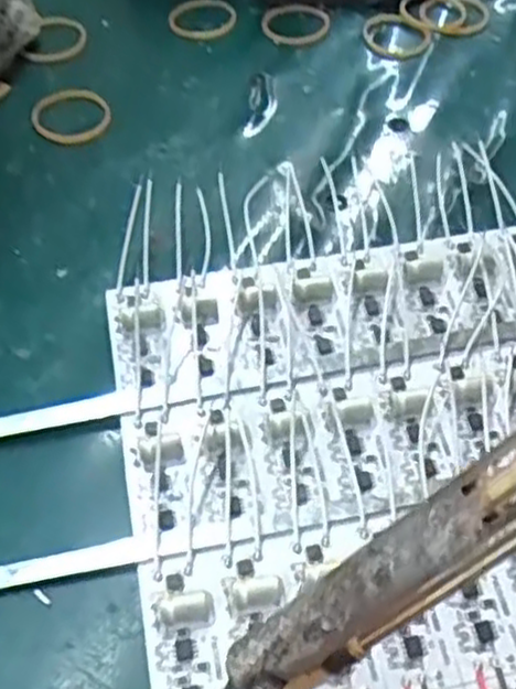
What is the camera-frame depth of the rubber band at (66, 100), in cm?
32.3
